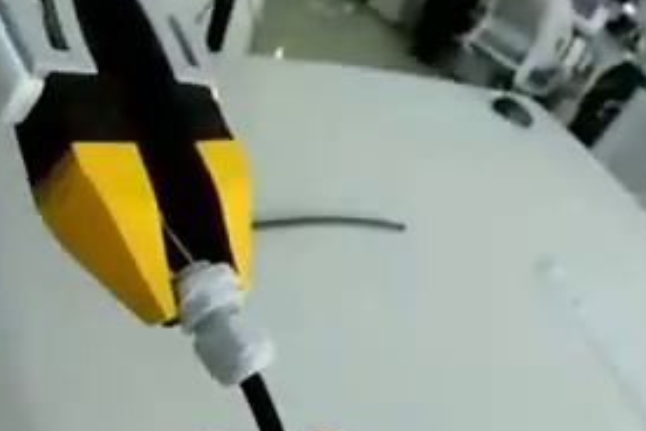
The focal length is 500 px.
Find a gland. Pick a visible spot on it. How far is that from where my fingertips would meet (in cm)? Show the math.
Where the fingertips would meet: pixel (266, 423), depth ≈ 12.5 cm
Gland: pixel (216, 315), depth ≈ 11.6 cm
Ahead = object depth - fingertip depth = 11.6 - 12.5 = -0.9 cm
Right of the fingertips ≈ -1.2 cm
Down from the fingertips ≈ -3.4 cm
Straight-line distance = sqrt(ahead^2 + right^2 + down^2) = sqrt((-0.9)^2 + (-1.2)^2 + (-3.4)^2) = 3.7 cm
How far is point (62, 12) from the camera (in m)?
0.13
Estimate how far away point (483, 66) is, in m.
2.61
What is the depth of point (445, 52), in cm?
314.3
